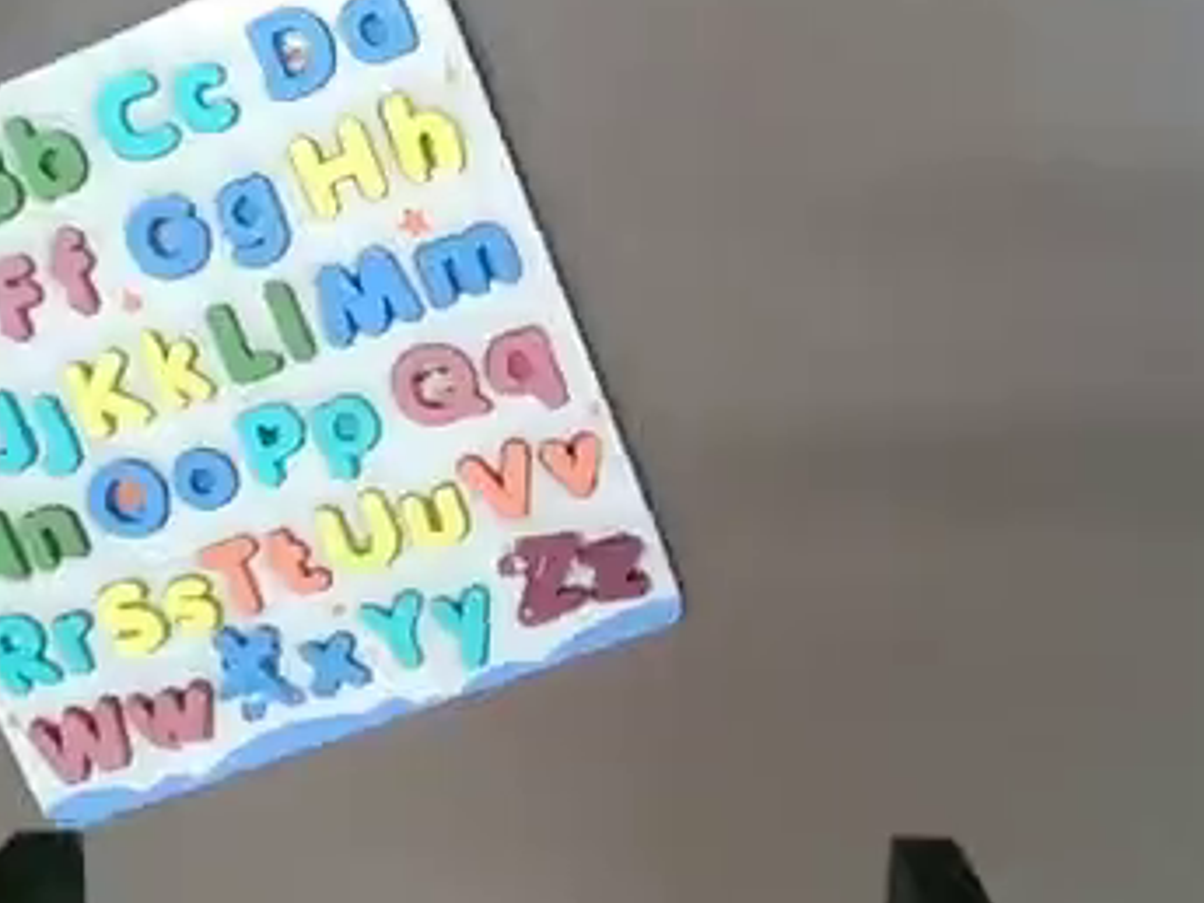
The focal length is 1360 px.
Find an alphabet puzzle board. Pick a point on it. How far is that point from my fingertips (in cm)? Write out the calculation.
Where the fingertips would meet: at (494, 859), depth ~ 15.6 cm
Alphabet puzzle board: at (211, 365), depth ~ 55.3 cm
Ahead = object depth - fingertip depth = 55.3 - 15.6 = 39.7 cm
Right of the fingertips ~ -13.6 cm
Down from the fingertips ~ -7.2 cm
Total distance = sqrt(ahead**2 + right**2 + down**2) = sqrt(39.7**2 + (-13.6)**2 + (-7.2)**2) = 42.6 cm
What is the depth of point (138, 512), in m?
0.569
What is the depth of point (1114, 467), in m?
0.547
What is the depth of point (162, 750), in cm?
59.4
